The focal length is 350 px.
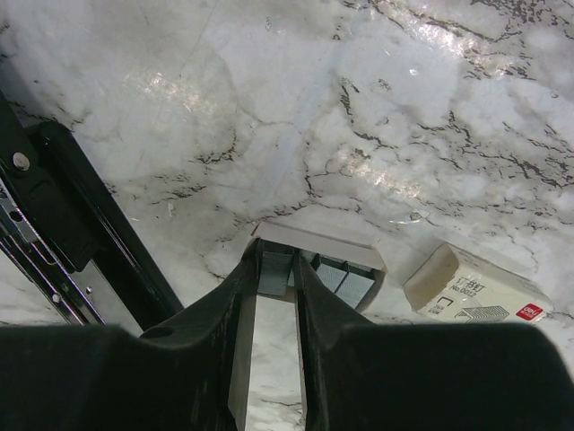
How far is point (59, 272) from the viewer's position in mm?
127

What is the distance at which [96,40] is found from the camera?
4.36 inches

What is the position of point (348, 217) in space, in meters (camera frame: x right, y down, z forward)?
(0.024, 0.000, 0.146)

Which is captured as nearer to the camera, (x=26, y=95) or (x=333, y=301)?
(x=333, y=301)

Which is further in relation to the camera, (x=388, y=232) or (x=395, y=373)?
(x=388, y=232)

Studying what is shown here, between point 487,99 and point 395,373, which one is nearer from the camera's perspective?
point 395,373

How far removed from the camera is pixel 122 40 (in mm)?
111

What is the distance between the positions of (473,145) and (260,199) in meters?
0.083

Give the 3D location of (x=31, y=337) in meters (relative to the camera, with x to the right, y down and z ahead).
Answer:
(-0.025, 0.012, 0.034)

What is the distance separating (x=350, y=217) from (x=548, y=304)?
0.311 ft

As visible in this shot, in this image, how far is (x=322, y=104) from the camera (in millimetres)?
122

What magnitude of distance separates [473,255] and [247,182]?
0.105 metres

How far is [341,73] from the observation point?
11.6 cm

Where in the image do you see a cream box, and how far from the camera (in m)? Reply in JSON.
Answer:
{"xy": [471, 288], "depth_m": 0.145}

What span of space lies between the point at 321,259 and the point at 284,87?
6.8 centimetres

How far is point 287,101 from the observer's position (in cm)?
12.1

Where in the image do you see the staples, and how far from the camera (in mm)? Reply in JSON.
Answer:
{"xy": [273, 273], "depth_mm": 148}

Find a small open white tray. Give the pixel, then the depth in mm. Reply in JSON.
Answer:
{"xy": [317, 241], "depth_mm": 149}

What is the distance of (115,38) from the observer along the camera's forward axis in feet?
0.362

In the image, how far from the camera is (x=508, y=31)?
109 millimetres
